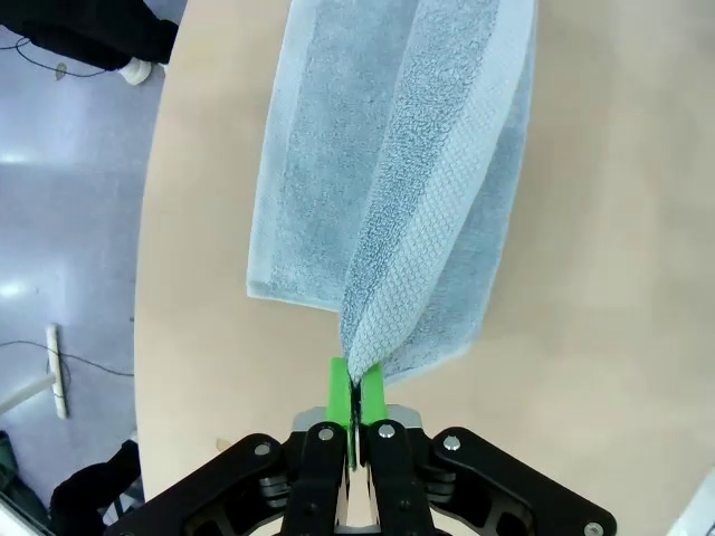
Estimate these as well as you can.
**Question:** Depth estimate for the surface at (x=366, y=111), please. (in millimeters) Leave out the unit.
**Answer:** 263

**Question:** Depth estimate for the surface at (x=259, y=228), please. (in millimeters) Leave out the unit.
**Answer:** 292

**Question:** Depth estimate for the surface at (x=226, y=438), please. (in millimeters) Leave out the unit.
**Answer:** 337

